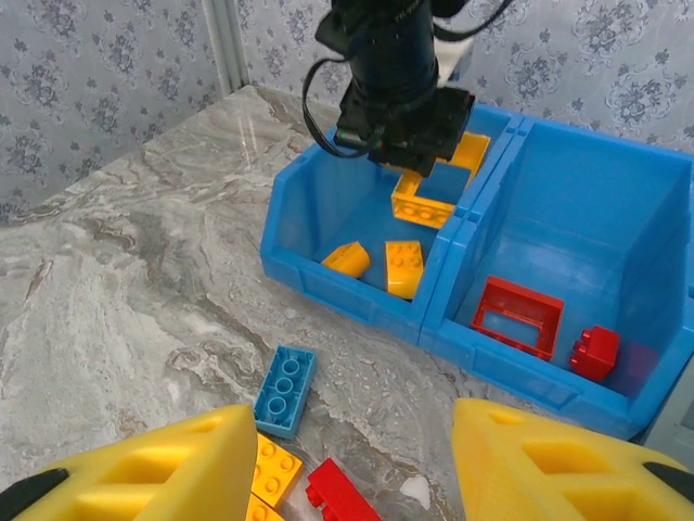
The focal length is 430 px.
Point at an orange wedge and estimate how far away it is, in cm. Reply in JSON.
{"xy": [347, 258], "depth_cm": 38.6}
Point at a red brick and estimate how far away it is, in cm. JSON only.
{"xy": [594, 353], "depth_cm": 32.0}
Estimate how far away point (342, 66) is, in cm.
62.8
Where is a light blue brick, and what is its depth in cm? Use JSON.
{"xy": [284, 389], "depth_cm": 32.4}
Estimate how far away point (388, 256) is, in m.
0.38
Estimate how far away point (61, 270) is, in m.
0.43
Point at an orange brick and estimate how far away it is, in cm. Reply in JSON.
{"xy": [406, 267], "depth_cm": 37.0}
